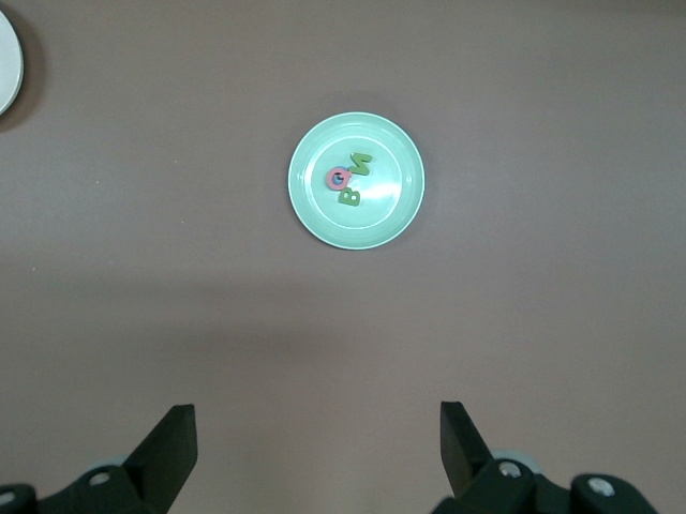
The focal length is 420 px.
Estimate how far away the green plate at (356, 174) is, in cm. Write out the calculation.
Actual span ≈ 19.8 cm
Edge pixels: (356, 112), (356, 248)
Span in the image = 248 − 112 = 136 px
Distance = focal length × actual span ÷ span in the image = 420 × 19.8 ÷ 136 = 61.1 cm
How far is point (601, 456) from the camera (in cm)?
65.7
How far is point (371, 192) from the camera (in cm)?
62.1
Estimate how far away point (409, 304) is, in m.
0.639
